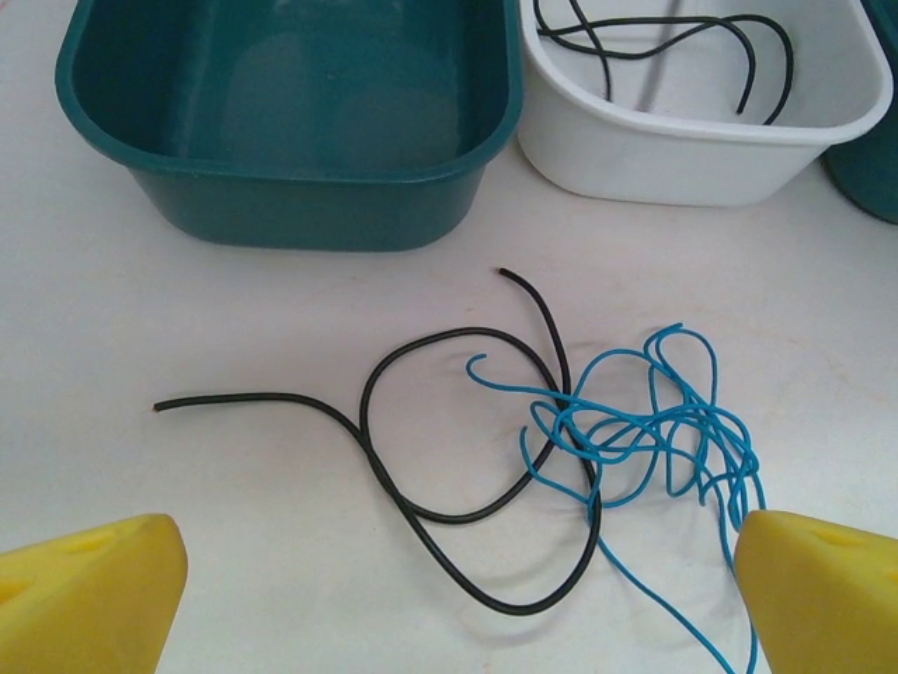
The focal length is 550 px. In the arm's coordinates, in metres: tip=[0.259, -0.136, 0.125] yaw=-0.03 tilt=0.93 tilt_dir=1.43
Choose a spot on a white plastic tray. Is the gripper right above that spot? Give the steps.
White plastic tray: pixel (671, 141)
Going straight down, the gripper lands at: (414, 579)
Offset right in the image ≈ 0.094 m
Offset up in the image ≈ 0.157 m
Image right, in the arm's axes = (cos(yaw), sin(yaw)) = (cos(-0.03), sin(-0.03)) = (1.000, -0.030)
Image up, in the arm's axes = (-sin(yaw), cos(yaw)) = (0.030, 1.000)
Move = offset right × image right + offset up × image up = 0.094 × (1.000, -0.030) + 0.157 × (0.030, 1.000) = (0.099, 0.154) m
Goal = tip + move = (0.259, -0.136) + (0.099, 0.154) = (0.358, 0.018) m
Distance to move = √(0.099² + 0.154²) = 0.183 m
Lined up (within 0.02 m)? 0.183 ≥ 0.02, so no
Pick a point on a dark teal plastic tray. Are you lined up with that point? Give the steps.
Dark teal plastic tray: pixel (334, 125)
Going straight down, the gripper lands at: (414, 579)
Offset right in the image ≈ -0.045 m
Offset up in the image ≈ 0.205 m
Image right, in the arm's axes = (cos(yaw), sin(yaw)) = (cos(-0.03), sin(-0.03)) = (1.000, -0.030)
Image up, in the arm's axes = (-sin(yaw), cos(yaw)) = (0.030, 1.000)
Move = offset right × image right + offset up × image up = -0.045 × (1.000, -0.030) + 0.205 × (0.030, 1.000) = (-0.039, 0.206) m
Goal = tip + move = (0.259, -0.136) + (-0.039, 0.206) = (0.220, 0.070) m
Distance to move = √((-0.039)² + 0.206²) = 0.210 m
Lined up (within 0.02 m)? 0.210 ≥ 0.02, so no
